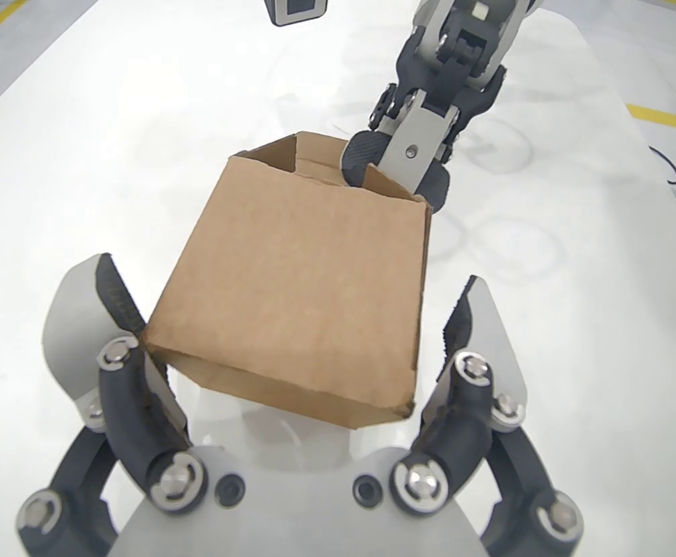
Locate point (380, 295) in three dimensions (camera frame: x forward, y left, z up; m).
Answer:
(0.106, -0.014, -0.005)

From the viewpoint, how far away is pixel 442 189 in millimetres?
174

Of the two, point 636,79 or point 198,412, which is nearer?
point 198,412

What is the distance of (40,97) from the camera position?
23.0cm

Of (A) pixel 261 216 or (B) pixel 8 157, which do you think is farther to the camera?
(B) pixel 8 157

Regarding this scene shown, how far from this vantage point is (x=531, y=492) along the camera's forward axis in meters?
0.072

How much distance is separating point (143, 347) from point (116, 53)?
0.334 meters

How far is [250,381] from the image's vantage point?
0.099 metres

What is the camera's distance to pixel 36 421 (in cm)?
13.3

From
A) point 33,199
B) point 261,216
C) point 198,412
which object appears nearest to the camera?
point 261,216

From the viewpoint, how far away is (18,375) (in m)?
0.140

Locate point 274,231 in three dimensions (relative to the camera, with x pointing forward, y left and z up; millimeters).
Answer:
(110, 22, 16)

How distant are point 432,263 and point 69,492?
20.1cm

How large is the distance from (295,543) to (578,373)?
0.204 meters

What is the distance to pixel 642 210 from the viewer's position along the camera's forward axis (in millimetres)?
268

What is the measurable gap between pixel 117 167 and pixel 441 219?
23.4cm

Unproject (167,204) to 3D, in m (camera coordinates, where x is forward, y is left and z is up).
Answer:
(0.202, 0.114, 0.049)

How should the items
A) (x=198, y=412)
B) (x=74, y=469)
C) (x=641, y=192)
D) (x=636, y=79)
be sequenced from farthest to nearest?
(x=636, y=79), (x=641, y=192), (x=198, y=412), (x=74, y=469)

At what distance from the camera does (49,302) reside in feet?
0.526

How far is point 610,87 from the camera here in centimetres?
35.3

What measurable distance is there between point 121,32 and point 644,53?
2.574m

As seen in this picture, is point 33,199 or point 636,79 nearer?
point 33,199
